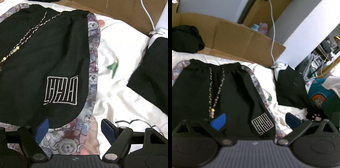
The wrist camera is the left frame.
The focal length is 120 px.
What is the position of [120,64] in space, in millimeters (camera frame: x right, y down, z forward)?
(107, -58, 343)

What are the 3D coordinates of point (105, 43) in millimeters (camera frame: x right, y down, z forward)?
(71, -132, 381)

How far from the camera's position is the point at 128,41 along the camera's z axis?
1.298 feet

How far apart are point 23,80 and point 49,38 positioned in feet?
0.53

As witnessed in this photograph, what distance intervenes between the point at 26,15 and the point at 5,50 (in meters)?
0.20

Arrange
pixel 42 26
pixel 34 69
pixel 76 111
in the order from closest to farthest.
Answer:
pixel 76 111 < pixel 34 69 < pixel 42 26

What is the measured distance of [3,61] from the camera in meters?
0.32

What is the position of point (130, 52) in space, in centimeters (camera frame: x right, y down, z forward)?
(15.2, -10.4, 37.7)

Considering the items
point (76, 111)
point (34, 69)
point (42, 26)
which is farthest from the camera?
point (42, 26)

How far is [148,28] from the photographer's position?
0.42 meters

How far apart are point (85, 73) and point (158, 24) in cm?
37.6

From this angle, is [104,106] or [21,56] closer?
[104,106]

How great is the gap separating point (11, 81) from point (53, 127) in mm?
167

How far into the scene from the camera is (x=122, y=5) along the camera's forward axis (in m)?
0.42

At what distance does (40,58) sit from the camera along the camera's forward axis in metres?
0.33

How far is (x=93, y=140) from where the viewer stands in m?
0.25

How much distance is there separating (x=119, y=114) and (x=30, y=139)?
0.789ft

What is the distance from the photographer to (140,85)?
307mm

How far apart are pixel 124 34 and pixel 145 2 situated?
6.61 inches

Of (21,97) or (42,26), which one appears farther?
(42,26)

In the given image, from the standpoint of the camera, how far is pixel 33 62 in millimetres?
320

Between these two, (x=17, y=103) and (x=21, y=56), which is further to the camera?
(x=21, y=56)

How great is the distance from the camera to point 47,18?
38.8cm
